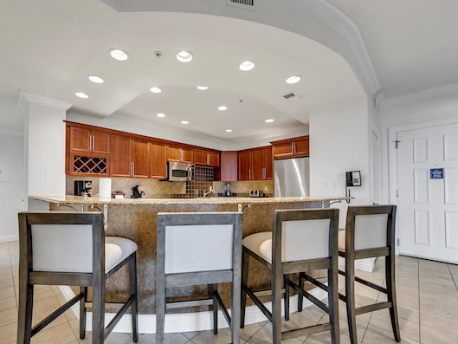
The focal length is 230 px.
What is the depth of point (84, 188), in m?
3.78
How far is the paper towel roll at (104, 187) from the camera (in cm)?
201.8
